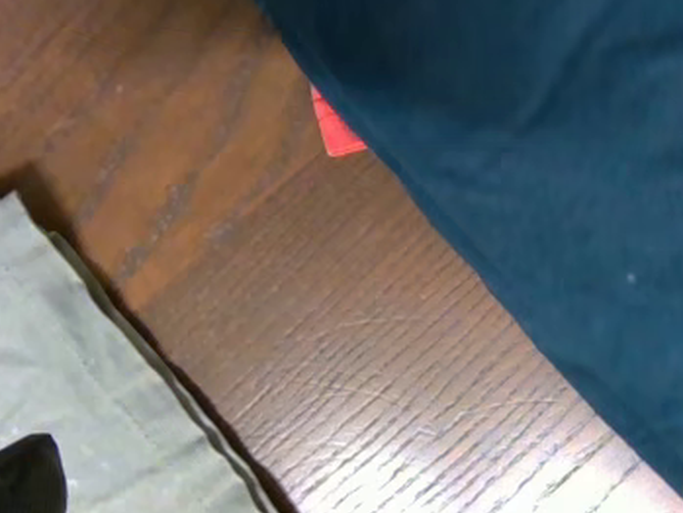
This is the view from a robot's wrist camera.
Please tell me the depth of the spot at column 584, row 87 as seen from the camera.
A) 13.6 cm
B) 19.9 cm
B

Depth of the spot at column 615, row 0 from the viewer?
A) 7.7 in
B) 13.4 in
A

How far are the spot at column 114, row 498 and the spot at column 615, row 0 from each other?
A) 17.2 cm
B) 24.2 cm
B

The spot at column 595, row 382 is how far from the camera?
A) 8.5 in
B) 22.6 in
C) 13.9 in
A

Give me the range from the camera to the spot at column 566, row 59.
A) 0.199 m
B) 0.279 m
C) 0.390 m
A

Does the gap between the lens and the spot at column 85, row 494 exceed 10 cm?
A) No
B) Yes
B

